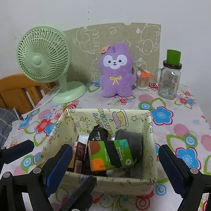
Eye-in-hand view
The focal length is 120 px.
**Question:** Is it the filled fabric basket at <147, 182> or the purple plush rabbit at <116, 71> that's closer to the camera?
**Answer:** the filled fabric basket

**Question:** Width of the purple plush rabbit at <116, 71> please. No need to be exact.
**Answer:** 12 centimetres

